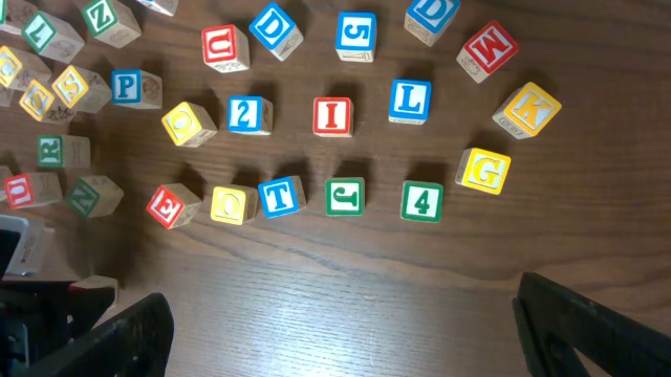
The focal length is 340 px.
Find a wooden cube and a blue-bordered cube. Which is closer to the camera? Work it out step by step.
Wooden cube: pixel (175, 203), depth ~ 30.3 cm
Blue-bordered cube: pixel (358, 22), depth ~ 26.8 cm
Comparison: 26.8 < 30.3
Closer to the camera: blue-bordered cube
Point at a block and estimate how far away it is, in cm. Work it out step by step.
Pixel: (529, 108)
Endpoints: (509, 96), (544, 127)
Span in pixels = sqrt((544 - 509)**2 + (127 - 96)**2) = 47 px
True span ~ 3.5 cm
Distance from the camera = focal length * true span / span in pixels = 340 * 3.5 / 47 = 25.3 cm
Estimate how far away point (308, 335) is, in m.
0.32
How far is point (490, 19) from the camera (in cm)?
28.1
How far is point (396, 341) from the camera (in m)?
0.31
